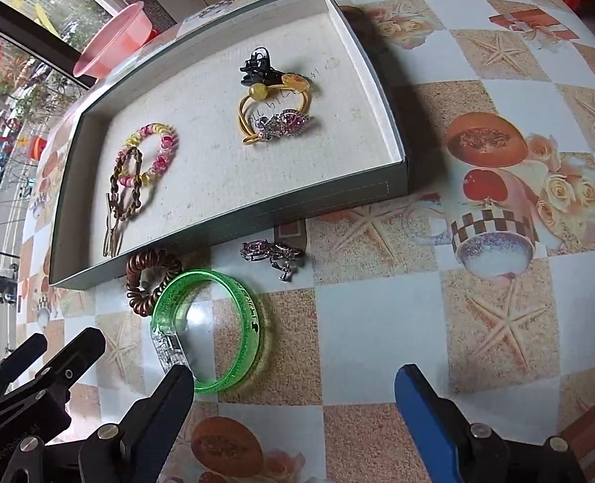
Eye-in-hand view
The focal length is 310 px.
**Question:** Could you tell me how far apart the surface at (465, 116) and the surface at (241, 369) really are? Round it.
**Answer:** Around 20 cm, point to point.

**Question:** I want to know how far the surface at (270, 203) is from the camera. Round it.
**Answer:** 15 cm, roughly.

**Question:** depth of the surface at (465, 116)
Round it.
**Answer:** It's 16 cm away.

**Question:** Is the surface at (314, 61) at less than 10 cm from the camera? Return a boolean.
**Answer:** False

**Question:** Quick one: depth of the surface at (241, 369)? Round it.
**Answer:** The camera is 15 cm from the surface at (241, 369).

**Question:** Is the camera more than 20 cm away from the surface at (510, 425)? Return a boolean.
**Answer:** False

